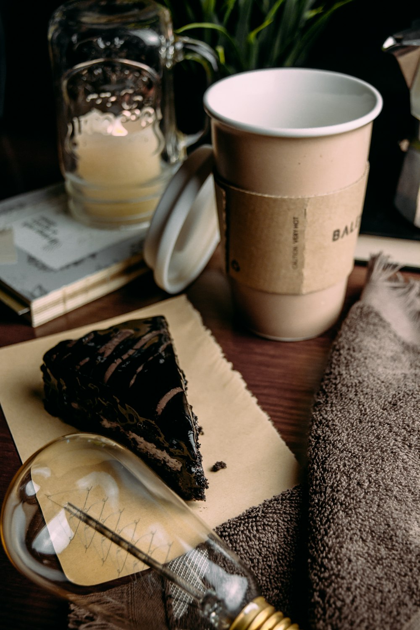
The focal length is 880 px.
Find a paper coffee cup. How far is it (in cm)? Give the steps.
Location: (291, 191)
Endpoints: (287, 338), (292, 68)
Span in the image = √((292 − 287)² + (338 − 68)²) = 270 px
Actual span ≈ 13.3 cm
Depth = focal length × actual span / span in the image = 880 × 13.3 / 270 = 43.3 cm
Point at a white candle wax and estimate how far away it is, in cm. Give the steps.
Location: (118, 163)
Endpoints: (109, 114), (128, 216)
Span in the image = √((128 − 109)² + (216 − 114)²) = 104 px
Actual span ≈ 6.3 cm
Depth = focal length × actual span / span in the image = 880 × 6.3 / 104 = 53.3 cm
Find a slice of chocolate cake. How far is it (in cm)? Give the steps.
Location: (130, 397)
Endpoints: (74, 339), (207, 487)
Span in the image = √((207 − 74)² + (487 − 339)²) = 199 px
Actual span ≈ 9.1 cm
Depth = focal length × actual span / span in the image = 880 × 9.1 / 199 = 40.2 cm
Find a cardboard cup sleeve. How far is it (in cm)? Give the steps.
Location: (290, 237)
Endpoints: (222, 239), (357, 234)
Span in the image = √((357 − 222)² + (239 − 234)²) = 135 px
Actual span ≈ 6.6 cm
Depth = focal length × actual span / span in the image = 880 × 6.6 / 135 = 43.0 cm
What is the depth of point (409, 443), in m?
0.386
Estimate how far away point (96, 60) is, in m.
0.526
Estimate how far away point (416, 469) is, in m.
0.375
